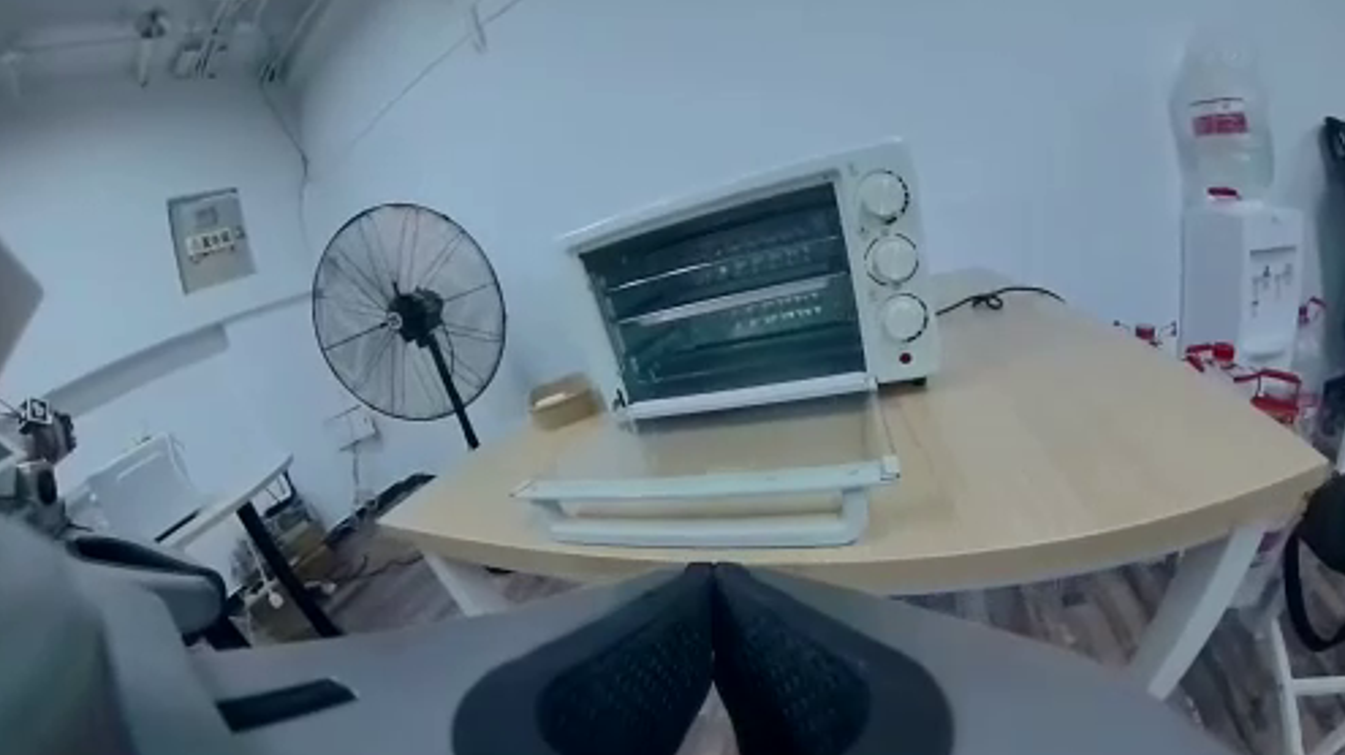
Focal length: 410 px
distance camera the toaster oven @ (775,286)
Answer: About 47.6 centimeters from the camera.
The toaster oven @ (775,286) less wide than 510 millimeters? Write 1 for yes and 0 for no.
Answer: 1
